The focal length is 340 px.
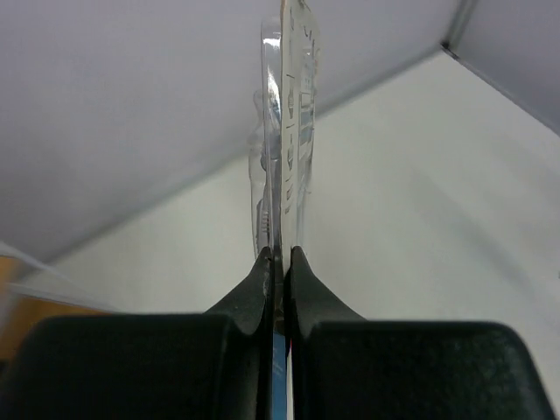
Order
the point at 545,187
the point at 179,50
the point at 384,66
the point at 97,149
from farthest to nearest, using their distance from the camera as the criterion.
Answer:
the point at 384,66
the point at 545,187
the point at 97,149
the point at 179,50

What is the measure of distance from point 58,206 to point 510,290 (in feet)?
2.231

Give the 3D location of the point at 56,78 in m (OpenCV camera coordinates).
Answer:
(-0.253, -0.148, 0.375)

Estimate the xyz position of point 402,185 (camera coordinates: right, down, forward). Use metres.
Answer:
(0.205, -0.046, 0.594)

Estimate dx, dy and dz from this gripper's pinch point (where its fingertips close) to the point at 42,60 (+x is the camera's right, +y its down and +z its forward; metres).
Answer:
(-0.253, -0.177, 0.207)

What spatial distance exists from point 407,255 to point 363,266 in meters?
0.071

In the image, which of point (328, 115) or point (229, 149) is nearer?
point (229, 149)

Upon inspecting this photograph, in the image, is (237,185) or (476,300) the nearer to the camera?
(476,300)

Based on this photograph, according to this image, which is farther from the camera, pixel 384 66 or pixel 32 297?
pixel 384 66

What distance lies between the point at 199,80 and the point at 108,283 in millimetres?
340

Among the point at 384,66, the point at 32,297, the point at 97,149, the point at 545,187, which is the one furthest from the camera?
the point at 384,66

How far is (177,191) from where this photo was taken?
61.1 centimetres

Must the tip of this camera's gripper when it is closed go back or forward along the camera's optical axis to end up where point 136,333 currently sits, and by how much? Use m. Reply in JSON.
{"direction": "back", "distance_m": 0.116}

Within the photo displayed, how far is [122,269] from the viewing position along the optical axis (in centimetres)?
54.2

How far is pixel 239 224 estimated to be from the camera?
0.572 metres

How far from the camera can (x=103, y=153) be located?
1.577 feet

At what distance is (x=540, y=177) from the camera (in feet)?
1.930

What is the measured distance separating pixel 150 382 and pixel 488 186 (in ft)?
2.181

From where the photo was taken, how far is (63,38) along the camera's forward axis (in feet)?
1.154

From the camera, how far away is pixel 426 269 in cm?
52.0

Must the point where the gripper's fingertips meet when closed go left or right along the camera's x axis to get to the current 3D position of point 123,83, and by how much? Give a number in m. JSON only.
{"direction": "left", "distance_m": 0.199}

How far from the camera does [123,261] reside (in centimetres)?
55.0

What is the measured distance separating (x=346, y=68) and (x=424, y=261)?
14.87 inches

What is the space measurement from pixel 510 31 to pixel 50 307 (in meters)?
0.960

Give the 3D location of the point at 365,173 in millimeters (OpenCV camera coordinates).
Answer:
(142, -67, 609)

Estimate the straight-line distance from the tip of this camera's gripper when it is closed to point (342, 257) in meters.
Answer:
0.401

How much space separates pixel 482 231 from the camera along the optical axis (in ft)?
1.790
